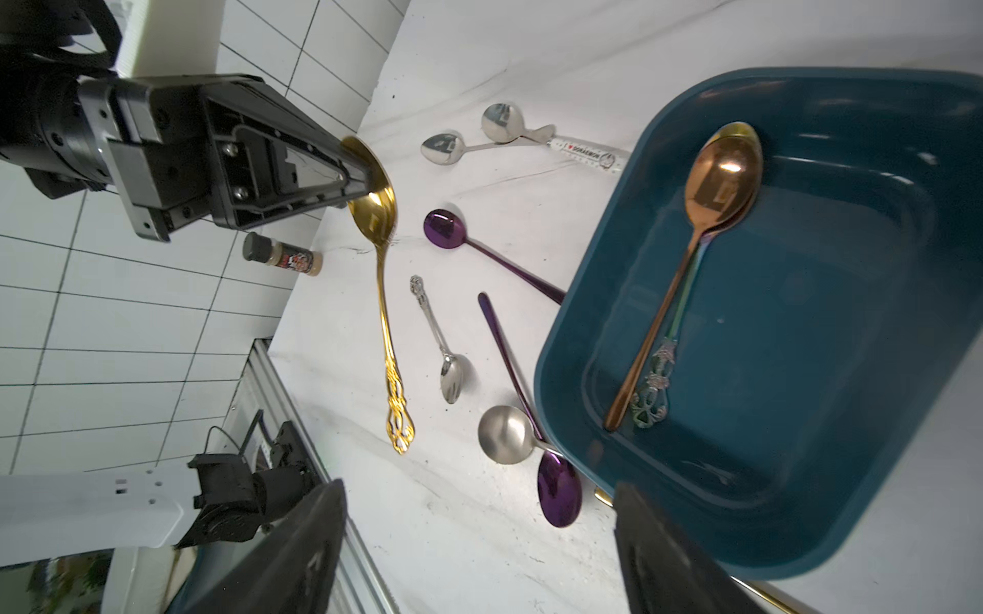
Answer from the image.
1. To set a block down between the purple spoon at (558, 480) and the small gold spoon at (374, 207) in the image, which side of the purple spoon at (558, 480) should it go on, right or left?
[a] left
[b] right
[a]
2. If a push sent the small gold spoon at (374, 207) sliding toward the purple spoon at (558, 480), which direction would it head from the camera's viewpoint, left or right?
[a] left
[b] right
[b]
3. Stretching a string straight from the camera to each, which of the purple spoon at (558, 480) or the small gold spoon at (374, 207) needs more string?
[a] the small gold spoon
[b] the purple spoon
[b]
